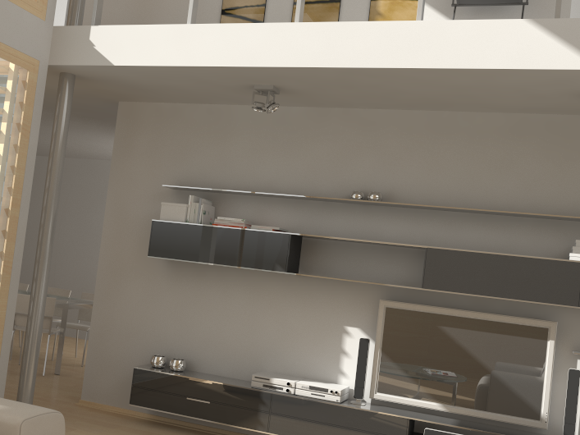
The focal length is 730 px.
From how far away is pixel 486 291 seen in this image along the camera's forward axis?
5039mm

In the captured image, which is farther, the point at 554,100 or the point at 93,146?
the point at 93,146

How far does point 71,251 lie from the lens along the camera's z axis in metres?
10.9

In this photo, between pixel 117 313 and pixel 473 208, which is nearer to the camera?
pixel 473 208

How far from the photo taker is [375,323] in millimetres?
5550

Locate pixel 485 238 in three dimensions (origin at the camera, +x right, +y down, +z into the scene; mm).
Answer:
(1412, 152, 5370)

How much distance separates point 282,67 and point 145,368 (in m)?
2.64

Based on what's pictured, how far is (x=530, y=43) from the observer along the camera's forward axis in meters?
4.34

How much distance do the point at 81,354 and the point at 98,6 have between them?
5.13m

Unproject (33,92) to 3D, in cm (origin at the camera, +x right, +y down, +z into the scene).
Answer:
(-189, -92, 525)

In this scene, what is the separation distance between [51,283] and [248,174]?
20.0 feet

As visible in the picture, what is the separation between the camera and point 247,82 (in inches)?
209

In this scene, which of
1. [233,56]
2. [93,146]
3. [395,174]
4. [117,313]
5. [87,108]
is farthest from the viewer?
[93,146]

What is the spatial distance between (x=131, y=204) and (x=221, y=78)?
1632 mm

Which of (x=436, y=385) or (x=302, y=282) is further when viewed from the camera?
(x=302, y=282)

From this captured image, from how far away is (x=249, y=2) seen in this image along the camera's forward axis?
20.1 feet

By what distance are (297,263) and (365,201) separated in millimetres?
740

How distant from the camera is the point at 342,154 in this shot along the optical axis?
227 inches

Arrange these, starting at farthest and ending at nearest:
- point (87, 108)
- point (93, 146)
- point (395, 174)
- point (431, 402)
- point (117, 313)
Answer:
1. point (93, 146)
2. point (87, 108)
3. point (117, 313)
4. point (395, 174)
5. point (431, 402)

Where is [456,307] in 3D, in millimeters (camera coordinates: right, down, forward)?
(1211, 656, 5382)

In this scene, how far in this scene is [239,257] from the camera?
562 centimetres

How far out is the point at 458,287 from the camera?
5102mm

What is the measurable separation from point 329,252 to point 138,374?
5.98 feet
